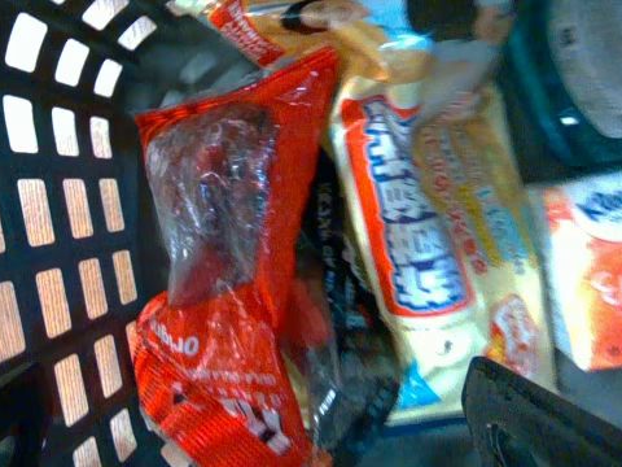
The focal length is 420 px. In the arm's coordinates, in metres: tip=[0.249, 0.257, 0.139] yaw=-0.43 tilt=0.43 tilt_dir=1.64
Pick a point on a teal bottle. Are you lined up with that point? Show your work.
Teal bottle: pixel (588, 53)
Spot straight below the gripper: (283, 330)
Offset right in the image ~ 0.085 m
Offset up in the image ~ 0.084 m
Image right, in the arm's axes = (cos(yaw), sin(yaw)) = (cos(-0.43), sin(-0.43)) = (0.909, -0.417)
Image up, in the arm's axes = (-sin(yaw), cos(yaw)) = (0.417, 0.909)
Move = offset right * image right + offset up * image up = 0.085 * (0.909, -0.417) + 0.084 * (0.417, 0.909) = (0.112, 0.041) m
Target = tip + move = (0.249, 0.257) + (0.112, 0.041) = (0.361, 0.298) m
Distance to move = sqrt(0.112**2 + 0.041**2) = 0.119 m
Lined up (within 0.02 m)? 0.119 >= 0.02, so no
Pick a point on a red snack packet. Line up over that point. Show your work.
Red snack packet: pixel (228, 143)
Spot straight below the gripper: (283, 330)
Offset right in the image ~ -0.022 m
Offset up in the image ~ 0.060 m
Image right, in the arm's axes = (cos(yaw), sin(yaw)) = (cos(-0.43), sin(-0.43)) = (0.909, -0.417)
Image up, in the arm's axes = (-sin(yaw), cos(yaw)) = (0.417, 0.909)
Move = offset right * image right + offset up * image up = -0.022 * (0.909, -0.417) + 0.060 * (0.417, 0.909) = (0.005, 0.064) m
Target = tip + move = (0.249, 0.257) + (0.005, 0.064) = (0.254, 0.321) m
Distance to move = sqrt(0.005**2 + 0.064**2) = 0.064 m
Lined up before moving (within 0.02 m)? 0.064 >= 0.02, so no
